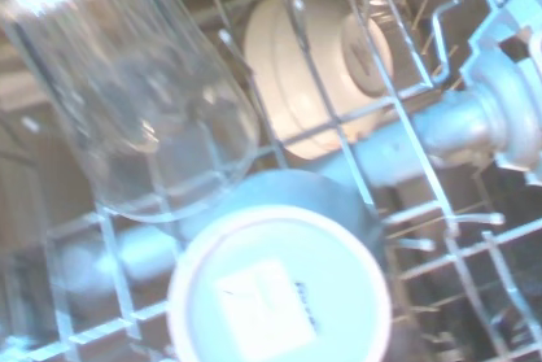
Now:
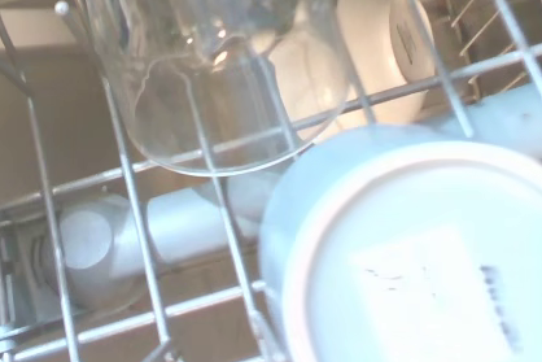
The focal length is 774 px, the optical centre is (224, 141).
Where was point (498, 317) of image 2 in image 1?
[307, 313]
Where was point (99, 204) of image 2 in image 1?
[89, 241]
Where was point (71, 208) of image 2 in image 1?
[67, 247]
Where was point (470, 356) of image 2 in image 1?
[292, 340]
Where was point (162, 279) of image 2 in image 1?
[135, 291]
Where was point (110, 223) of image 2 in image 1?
[93, 256]
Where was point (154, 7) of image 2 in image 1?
[93, 111]
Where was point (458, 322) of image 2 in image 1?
[283, 319]
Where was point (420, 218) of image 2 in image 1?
[254, 255]
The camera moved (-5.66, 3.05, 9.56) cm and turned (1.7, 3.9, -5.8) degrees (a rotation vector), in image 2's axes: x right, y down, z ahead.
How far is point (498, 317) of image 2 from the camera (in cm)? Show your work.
In image 1: (307, 313)
Lens distortion: small
Without the rotation = (307, 313) rotated by (-1.7, -3.9, 5.8) degrees = (236, 341)
Disparity in x = 236 - 498 = -262 px
Pixels from centre = 236 - 224 = 12 px
Depth = (focal length × move right - pixels from centre × move ahead) / disparity = (774 × (-5.66) - 12 × 9.56) / (-262) = (-4380.84 - 114.72) / (-262) = -4495.56 / (-262) = 17.2 cm
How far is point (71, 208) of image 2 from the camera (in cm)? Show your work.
In image 1: (67, 247)
Lens distortion: small
Without the rotation = (67, 247) rotated by (-1.7, -3.9, 5.8) degrees = (-1, 253)
Disparity in x = -1 - 71 = -72 px
Pixels from centre = -1 - 224 = -225 px
Depth = (focal length × move right - pixels from centre × move ahead) / disparity = (774 × (-5.66) - (-225) × 9.56) / (-72) = (-4380.84 - (-2151)) / (-72) = -2229.84 / (-72) = 31.0 cm
